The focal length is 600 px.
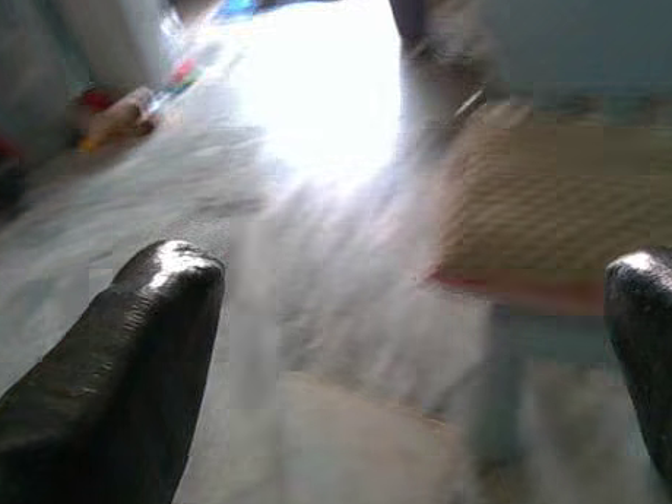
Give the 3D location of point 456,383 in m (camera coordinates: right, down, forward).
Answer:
(0.207, 0.225, 1.017)

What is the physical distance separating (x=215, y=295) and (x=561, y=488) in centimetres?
90.1

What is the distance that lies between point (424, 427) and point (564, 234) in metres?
0.45

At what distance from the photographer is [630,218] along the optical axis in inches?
25.94

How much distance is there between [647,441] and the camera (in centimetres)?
8.8

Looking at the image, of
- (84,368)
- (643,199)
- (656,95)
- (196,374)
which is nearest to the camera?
(84,368)

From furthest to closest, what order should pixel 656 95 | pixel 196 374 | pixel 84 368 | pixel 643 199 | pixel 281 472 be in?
pixel 281 472 → pixel 656 95 → pixel 643 199 → pixel 196 374 → pixel 84 368

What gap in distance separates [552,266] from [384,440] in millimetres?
454

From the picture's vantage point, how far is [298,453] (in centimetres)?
97.5

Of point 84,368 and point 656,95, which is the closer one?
point 84,368

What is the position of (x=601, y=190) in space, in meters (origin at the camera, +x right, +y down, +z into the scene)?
(0.319, -0.074, 0.698)

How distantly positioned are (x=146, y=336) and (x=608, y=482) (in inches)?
37.17

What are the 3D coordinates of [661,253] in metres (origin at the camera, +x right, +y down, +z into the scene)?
(0.053, 0.000, 0.093)

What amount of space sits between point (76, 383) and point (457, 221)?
67.9 cm

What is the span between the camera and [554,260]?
653mm

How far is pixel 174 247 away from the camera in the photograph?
0.321ft

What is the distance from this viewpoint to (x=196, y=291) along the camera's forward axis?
3.53 inches

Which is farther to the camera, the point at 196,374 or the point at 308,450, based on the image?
the point at 308,450

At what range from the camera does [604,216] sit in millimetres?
667

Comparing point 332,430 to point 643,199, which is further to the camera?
point 332,430

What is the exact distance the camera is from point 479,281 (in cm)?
69.6

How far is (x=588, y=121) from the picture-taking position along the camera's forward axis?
0.81 m

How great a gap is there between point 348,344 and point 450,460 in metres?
0.30
